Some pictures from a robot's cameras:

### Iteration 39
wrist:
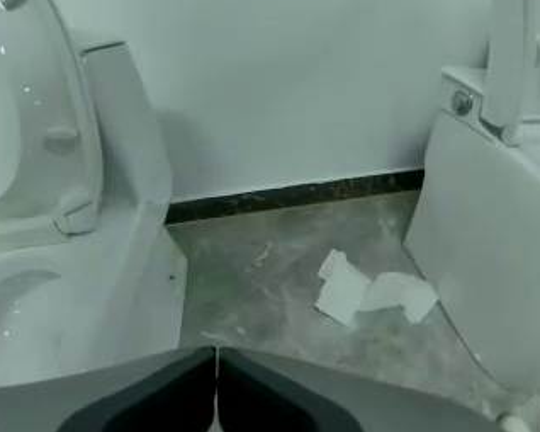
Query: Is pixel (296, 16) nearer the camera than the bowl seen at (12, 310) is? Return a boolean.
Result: False

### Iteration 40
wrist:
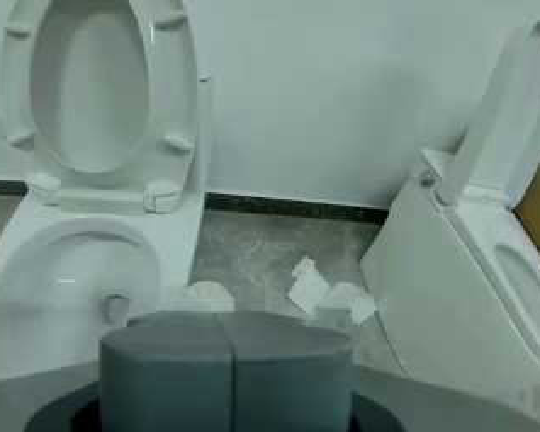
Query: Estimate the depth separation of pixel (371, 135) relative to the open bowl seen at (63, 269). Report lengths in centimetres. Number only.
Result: 43.4
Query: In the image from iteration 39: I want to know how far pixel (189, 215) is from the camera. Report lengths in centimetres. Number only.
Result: 82.9
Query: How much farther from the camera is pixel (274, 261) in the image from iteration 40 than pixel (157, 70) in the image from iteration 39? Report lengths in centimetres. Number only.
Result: 40.2
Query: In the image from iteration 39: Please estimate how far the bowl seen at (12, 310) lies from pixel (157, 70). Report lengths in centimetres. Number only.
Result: 59.8
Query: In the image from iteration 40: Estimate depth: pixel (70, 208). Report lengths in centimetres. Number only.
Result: 38.8
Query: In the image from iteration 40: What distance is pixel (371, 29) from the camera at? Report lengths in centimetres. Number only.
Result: 61.1
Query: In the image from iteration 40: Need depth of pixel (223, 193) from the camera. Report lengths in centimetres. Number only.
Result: 95.7
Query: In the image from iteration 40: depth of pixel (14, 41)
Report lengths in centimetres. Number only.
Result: 23.0
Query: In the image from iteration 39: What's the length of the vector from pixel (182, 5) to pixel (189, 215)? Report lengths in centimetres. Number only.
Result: 60.5
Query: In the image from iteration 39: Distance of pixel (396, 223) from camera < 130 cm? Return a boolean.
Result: True
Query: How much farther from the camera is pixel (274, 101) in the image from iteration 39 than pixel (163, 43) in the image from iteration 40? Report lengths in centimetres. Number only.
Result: 33.1
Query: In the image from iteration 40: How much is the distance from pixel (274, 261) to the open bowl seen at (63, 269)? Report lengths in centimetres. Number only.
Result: 66.5
